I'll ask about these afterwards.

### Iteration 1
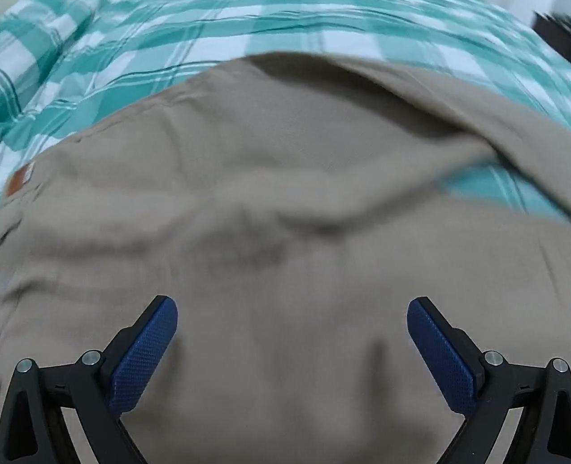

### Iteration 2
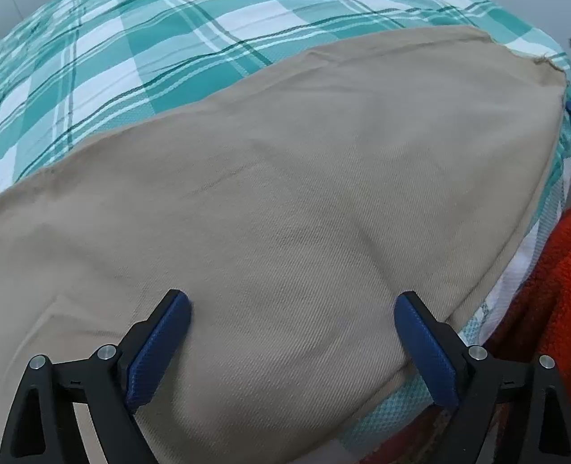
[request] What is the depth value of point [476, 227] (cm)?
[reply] 11.7 cm
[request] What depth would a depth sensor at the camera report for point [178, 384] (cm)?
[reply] 9.9 cm
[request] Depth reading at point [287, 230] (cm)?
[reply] 12.3 cm
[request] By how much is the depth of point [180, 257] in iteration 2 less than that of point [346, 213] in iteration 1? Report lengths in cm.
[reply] 3.6 cm
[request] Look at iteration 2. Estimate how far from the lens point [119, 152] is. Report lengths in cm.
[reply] 15.0 cm
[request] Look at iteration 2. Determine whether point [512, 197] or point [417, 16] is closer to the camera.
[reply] point [512, 197]
